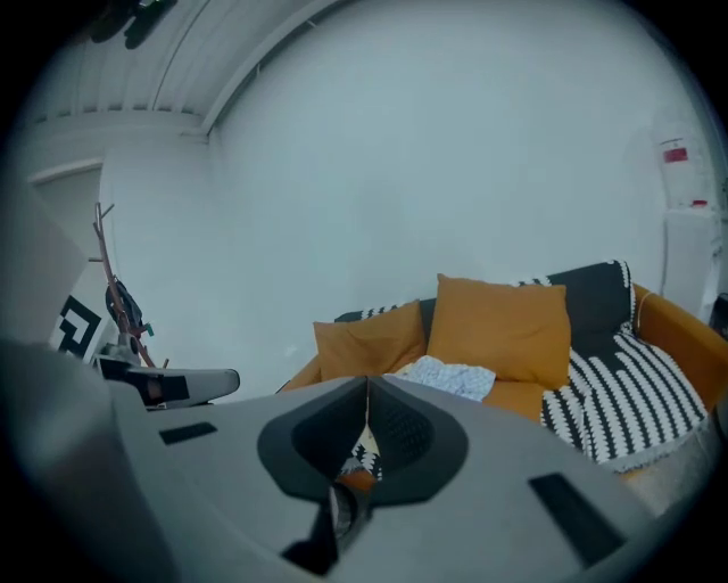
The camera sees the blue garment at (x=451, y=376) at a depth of 439 millimeters.
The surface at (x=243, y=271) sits 1272 millimeters from the camera.
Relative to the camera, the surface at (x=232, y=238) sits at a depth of 1213 millimeters.
